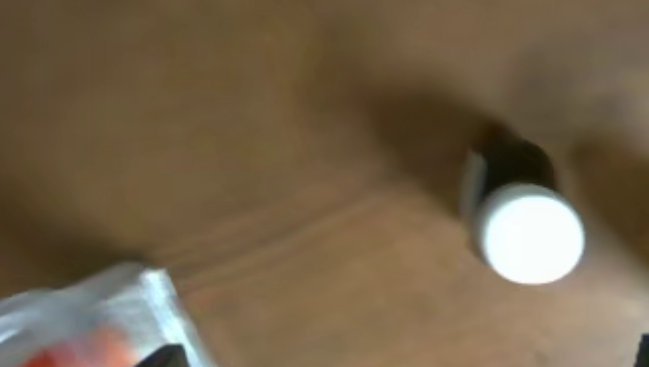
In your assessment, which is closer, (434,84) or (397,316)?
(434,84)

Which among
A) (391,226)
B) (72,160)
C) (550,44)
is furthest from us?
(72,160)

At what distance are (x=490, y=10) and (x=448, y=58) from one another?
1.18 inches

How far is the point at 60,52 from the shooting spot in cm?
33.8

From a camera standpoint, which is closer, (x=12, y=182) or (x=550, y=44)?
(x=550, y=44)

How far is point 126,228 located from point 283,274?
0.278 feet

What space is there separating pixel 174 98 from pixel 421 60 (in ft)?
0.410

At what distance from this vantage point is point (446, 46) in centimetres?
30.4

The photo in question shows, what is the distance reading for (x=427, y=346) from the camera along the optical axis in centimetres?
32.8

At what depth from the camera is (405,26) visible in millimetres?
306

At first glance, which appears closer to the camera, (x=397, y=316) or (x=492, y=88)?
(x=492, y=88)

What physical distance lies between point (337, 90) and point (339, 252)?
0.081m

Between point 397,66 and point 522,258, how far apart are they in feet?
0.450

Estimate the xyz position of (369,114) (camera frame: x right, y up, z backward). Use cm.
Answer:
(2.3, 3.4, -31.5)

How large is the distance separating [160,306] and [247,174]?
2.98 inches

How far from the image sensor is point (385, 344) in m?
0.332

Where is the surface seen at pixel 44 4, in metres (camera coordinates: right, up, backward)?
(-0.140, 0.091, -0.336)

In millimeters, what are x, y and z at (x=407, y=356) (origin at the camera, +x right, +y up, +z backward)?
(43, -87, -331)

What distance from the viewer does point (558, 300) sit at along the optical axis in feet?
1.027

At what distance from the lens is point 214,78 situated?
1.070 feet

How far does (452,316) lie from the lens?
0.323m

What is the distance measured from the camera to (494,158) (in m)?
0.287

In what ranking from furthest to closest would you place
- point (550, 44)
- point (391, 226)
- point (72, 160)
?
point (72, 160)
point (391, 226)
point (550, 44)
